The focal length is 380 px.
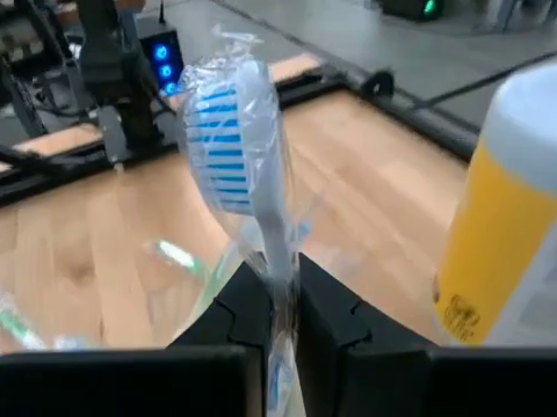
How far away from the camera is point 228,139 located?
3.24 inches

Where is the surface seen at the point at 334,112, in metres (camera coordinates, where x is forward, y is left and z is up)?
(0.633, -0.091, 0.159)

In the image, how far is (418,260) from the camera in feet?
1.32

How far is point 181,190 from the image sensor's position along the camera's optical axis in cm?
51.5

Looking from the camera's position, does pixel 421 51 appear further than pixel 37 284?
Yes

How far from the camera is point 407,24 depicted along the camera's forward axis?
3.24 m

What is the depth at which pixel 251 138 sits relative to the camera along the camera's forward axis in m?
0.08

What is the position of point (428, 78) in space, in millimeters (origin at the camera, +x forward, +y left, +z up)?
(2521, -966, 847)

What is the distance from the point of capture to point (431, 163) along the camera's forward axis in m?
0.52

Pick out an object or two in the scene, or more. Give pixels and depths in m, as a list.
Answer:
- wrapped blue toothbrush (245, 151): 0.083 m

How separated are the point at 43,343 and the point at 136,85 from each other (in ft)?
1.14

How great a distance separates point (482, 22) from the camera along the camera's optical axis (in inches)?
122.94

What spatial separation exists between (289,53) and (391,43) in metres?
0.79

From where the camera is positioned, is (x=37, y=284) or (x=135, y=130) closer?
(x=37, y=284)

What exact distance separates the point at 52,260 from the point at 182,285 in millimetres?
178

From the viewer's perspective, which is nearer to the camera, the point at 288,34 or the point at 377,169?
the point at 377,169

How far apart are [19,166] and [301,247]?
41.6 cm

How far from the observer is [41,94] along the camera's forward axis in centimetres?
245.4
